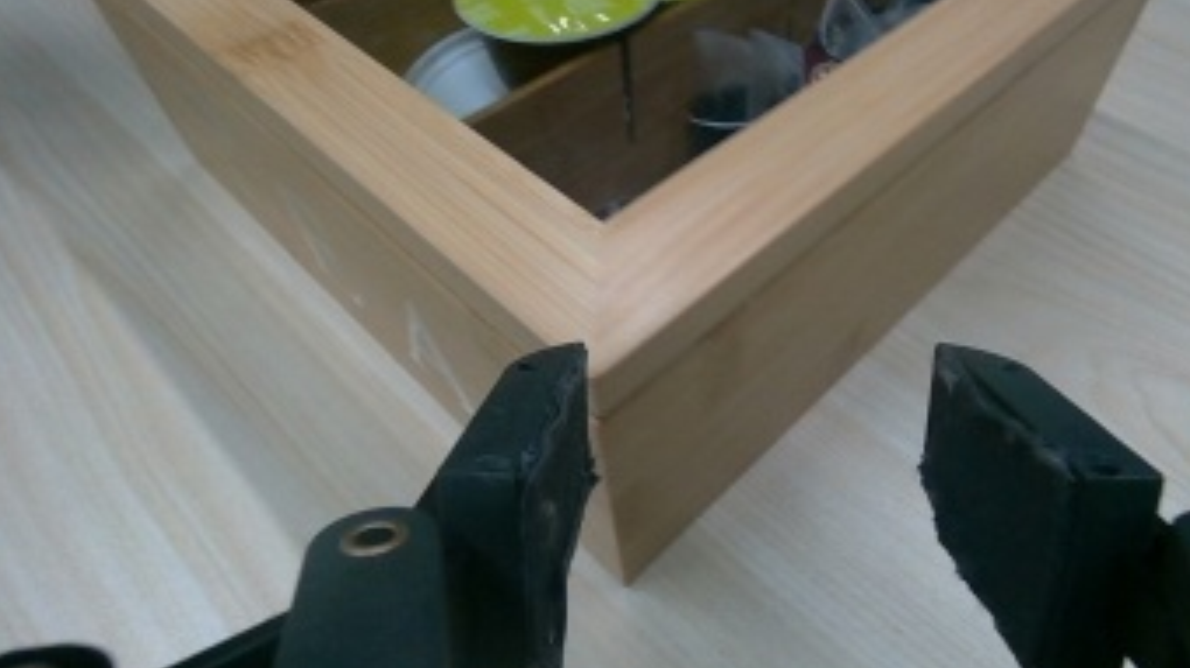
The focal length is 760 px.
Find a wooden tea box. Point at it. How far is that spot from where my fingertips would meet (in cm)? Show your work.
Where the fingertips would meet: at (751, 393), depth ≈ 11.2 cm
Wooden tea box: at (530, 229), depth ≈ 13.2 cm
Forward = object depth - fingertip depth = 13.2 - 11.2 = 2.0 cm
Right of the fingertips ≈ -3.7 cm
Down from the fingertips ≈ -2.7 cm
Total distance = √(forward² + right² + down²) = √(2.0² + (-3.7)² + (-2.7)²) = 5.0 cm
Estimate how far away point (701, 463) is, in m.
0.171
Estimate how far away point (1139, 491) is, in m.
0.068
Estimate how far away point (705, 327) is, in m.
0.132
